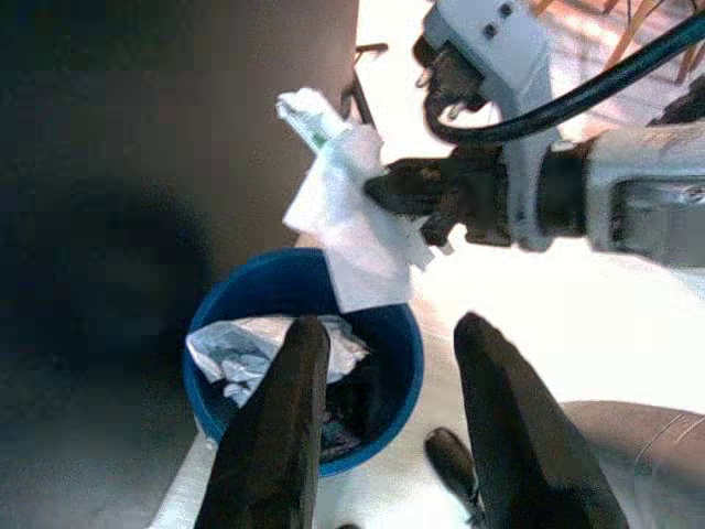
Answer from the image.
- Which has the larger depth value, the surface at <376, 138> or the surface at <646, 160>?
- the surface at <376, 138>
- Which has the larger depth value, the surface at <535, 122> or the surface at <436, 179>?
- the surface at <436, 179>
- Which has the larger depth value, the surface at <561, 118> or the surface at <414, 356>?
- the surface at <414, 356>
- How far apart are the surface at <436, 179> and the surface at <646, 160> in real space, point to point? No need to be exact.
- about 0.10 m
- Camera-to-surface at <472, 382> range? No need to be exact.
- about 0.09 m
- What's the spatial distance between the surface at <414, 356> and the surface at <376, 138>? No need to be exact.
- about 0.31 m
